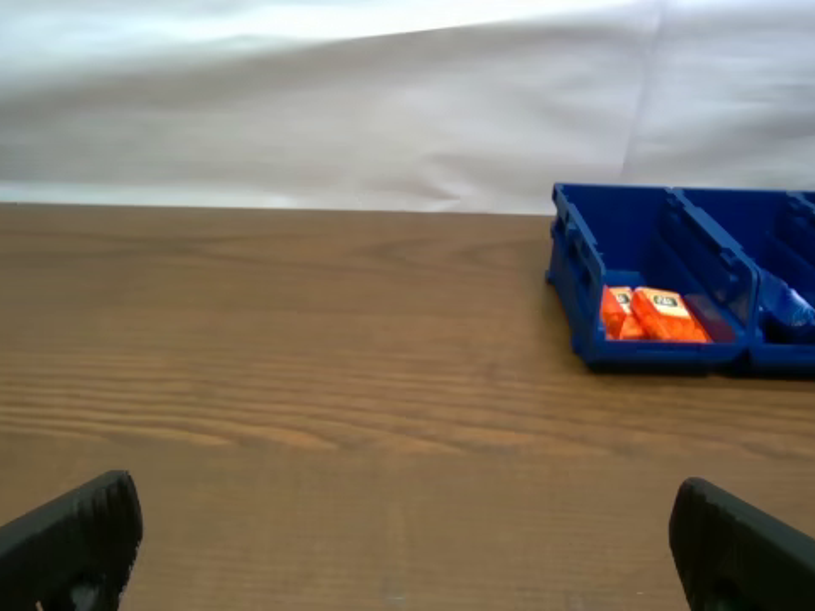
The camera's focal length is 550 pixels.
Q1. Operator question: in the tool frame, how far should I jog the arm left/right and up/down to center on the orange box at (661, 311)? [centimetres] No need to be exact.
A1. 17 centimeters to the right / 10 centimeters down.

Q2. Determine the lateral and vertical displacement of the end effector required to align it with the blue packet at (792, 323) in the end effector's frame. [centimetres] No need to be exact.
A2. 26 centimeters to the right / 11 centimeters down.

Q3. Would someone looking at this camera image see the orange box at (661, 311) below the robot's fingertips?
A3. No.

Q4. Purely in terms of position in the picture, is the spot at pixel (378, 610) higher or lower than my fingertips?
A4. Lower.

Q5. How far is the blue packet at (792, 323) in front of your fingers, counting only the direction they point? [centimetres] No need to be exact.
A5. Roughly 28 centimeters.

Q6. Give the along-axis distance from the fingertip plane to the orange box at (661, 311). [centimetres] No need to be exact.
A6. Roughly 28 centimeters.

